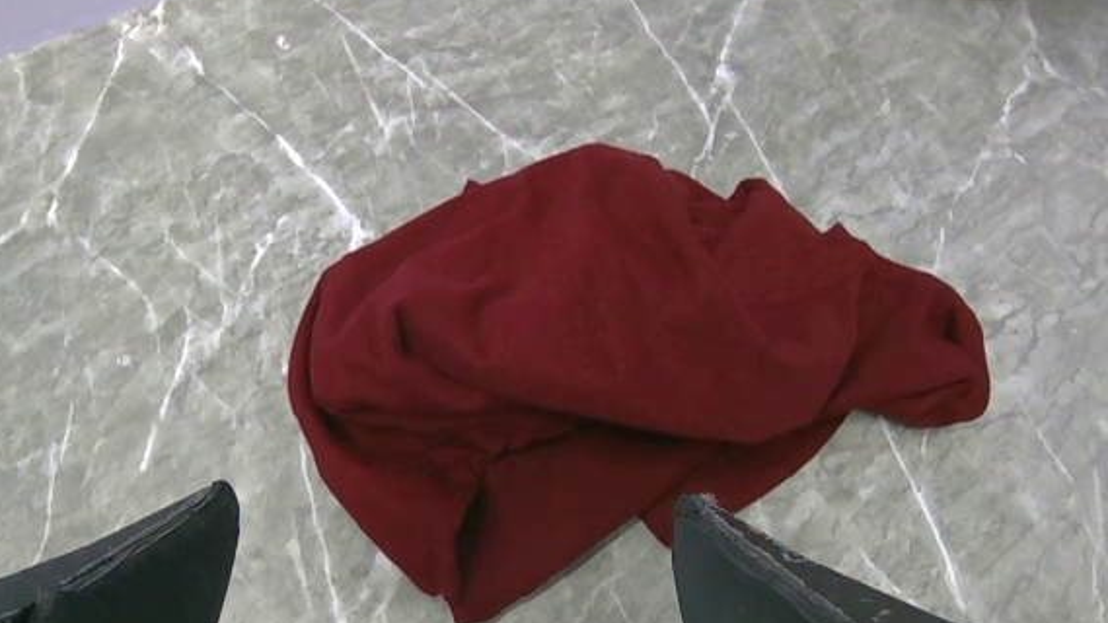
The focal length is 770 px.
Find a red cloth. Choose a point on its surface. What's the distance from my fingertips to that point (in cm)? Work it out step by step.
Where the fingertips would meet: pixel (451, 510), depth ≈ 14.9 cm
Red cloth: pixel (594, 337), depth ≈ 31.8 cm
Forward = object depth − fingertip depth = 31.8 − 14.9 = 16.9 cm
Right of the fingertips ≈ 5.3 cm
Down from the fingertips ≈ -5.2 cm
Straight-line distance = √(forward² + right² + down²) = √(16.9² + 5.3² + (-5.2)²) = 18.5 cm
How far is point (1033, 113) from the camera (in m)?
0.48
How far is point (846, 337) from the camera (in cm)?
35.0
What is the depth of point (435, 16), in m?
0.52
